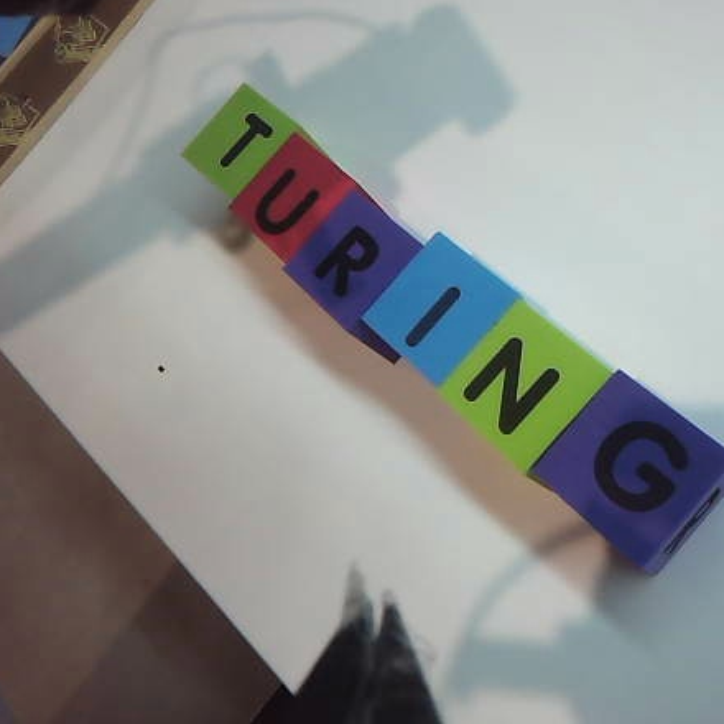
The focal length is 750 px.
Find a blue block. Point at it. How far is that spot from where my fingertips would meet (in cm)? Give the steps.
Where the fingertips would meet: at (374, 617), depth ≈ 9.6 cm
Blue block: at (446, 300), depth ≈ 30.9 cm
Forward = object depth - fingertip depth = 30.9 - 9.6 = 21.3 cm
Right of the fingertips ≈ 1.0 cm
Down from the fingertips ≈ -4.8 cm
Total distance = sqrt(forward^2 + right^2 + down^2) = sqrt(21.3^2 + 1.0^2 + (-4.8)^2) = 21.9 cm
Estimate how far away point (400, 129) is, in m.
0.411
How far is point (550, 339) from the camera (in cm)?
28.7
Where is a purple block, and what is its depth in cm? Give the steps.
Location: (629, 464)
Edges: (591, 524), (684, 416)
Size in pixels = sqrt((684 - 591)^2 + (524 - 416)^2) = 143 px
True size ≈ 4.9 cm
Distance from the camera = focal length * true size / size in pixels = 750 * 4.9 / 143 = 25.7 cm
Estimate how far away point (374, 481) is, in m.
0.350
